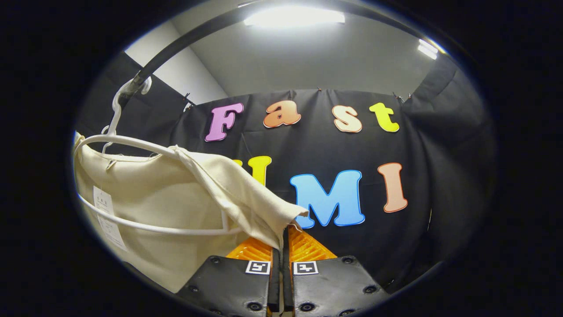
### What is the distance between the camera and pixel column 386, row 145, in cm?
The depth is 63.8 centimetres.

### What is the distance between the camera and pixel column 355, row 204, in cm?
The depth is 55.7 centimetres.

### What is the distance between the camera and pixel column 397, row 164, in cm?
The depth is 58.4 centimetres.

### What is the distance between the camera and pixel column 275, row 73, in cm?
The depth is 185.5 centimetres.

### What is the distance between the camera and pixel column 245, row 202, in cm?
The depth is 11.8 centimetres.

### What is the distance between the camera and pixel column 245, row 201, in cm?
The depth is 11.8 centimetres.

